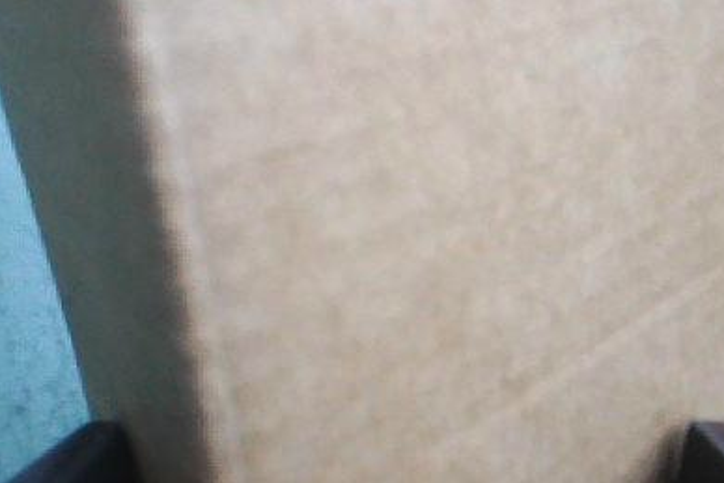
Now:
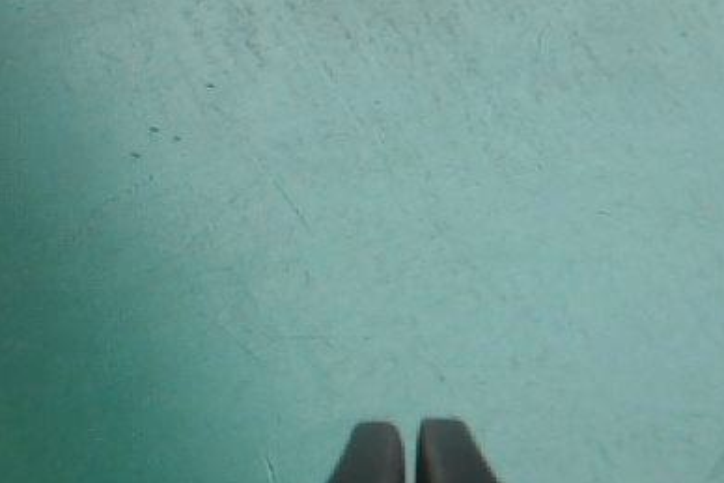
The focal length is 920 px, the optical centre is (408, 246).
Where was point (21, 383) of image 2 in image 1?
out of view
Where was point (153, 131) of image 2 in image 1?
out of view
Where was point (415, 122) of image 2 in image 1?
out of view
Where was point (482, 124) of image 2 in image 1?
out of view
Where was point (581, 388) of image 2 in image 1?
out of view
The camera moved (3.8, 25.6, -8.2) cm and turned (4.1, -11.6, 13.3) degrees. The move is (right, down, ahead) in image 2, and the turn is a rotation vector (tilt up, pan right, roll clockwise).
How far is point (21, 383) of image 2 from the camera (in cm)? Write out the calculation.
Match in image 1: out of view, so can't triangulate
Depth: about 31.9 cm
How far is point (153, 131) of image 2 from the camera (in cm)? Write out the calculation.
Match in image 1: out of view, so can't triangulate
Depth: about 37.4 cm
